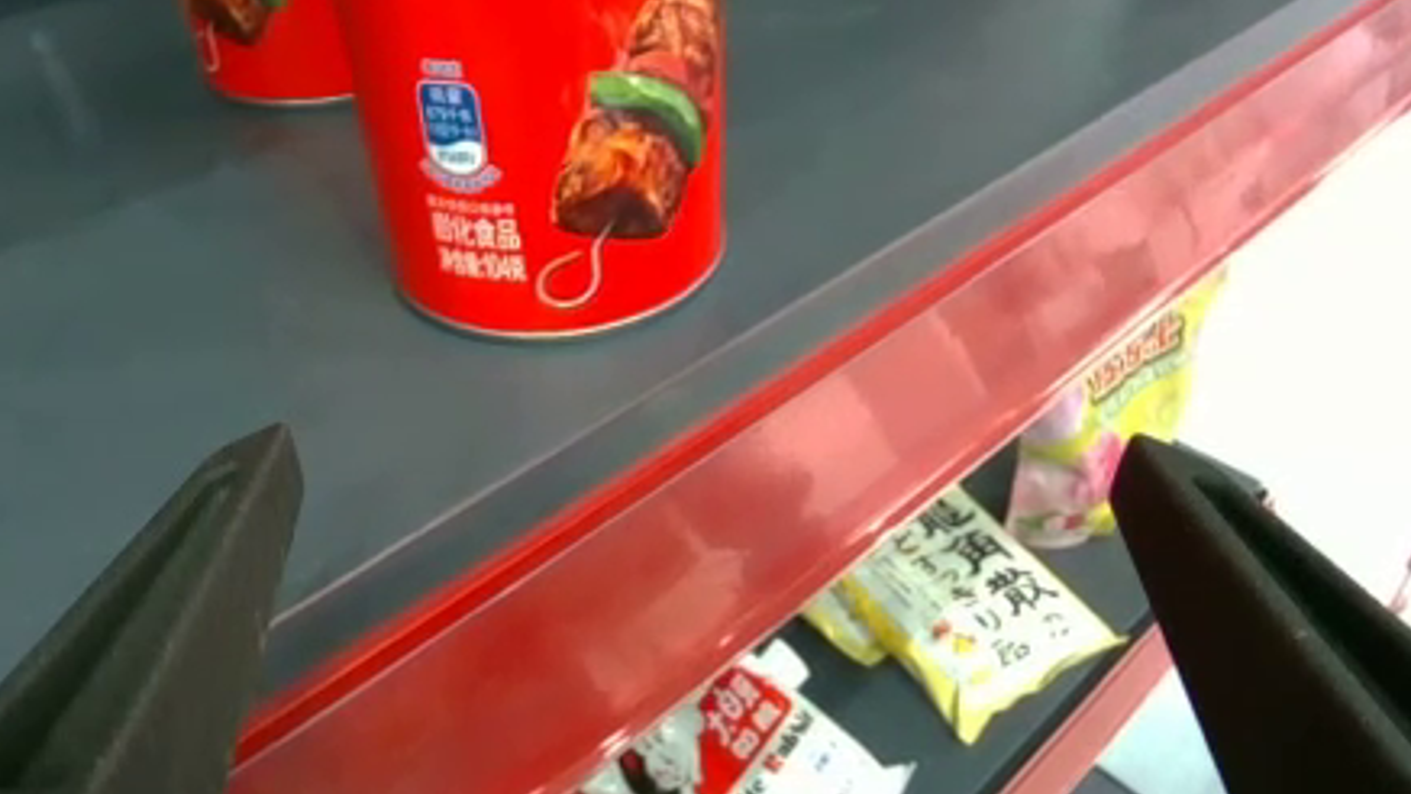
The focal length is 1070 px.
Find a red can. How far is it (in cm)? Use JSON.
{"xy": [540, 111], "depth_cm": 16.6}
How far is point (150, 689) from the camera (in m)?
0.088
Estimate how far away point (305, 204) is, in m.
0.239
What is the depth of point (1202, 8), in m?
0.299
